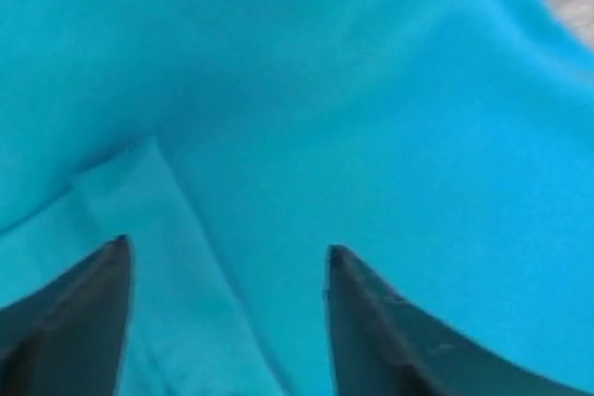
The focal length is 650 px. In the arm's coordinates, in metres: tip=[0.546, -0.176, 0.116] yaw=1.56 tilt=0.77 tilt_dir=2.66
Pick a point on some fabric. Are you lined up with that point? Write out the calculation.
Fabric: pixel (228, 22)
Where the gripper would land if lowered straight down: (135, 179)
Error right in the picture ≈ 0.034 m
Error up in the picture ≈ 0.054 m
Picture right, in the arm's axes = (cos(yaw), sin(yaw)) = (cos(1.56), sin(1.56)) = (0.011, 1.000)
Picture up, in the arm's axes = (-sin(yaw), cos(yaw)) = (-1.000, 0.011)
Move = error right × picture right + error up × picture up = 0.034 × (0.011, 1.000) + 0.054 × (-1.000, 0.011) = (-0.054, 0.035) m
New position = tip + move = (0.546, -0.176) + (-0.054, 0.035) = (0.492, -0.141) m
Distance to move = √((-0.054)² + 0.035²) = 0.064 m
Lined up (within 0.02 m)? 0.064 ≥ 0.02, so no
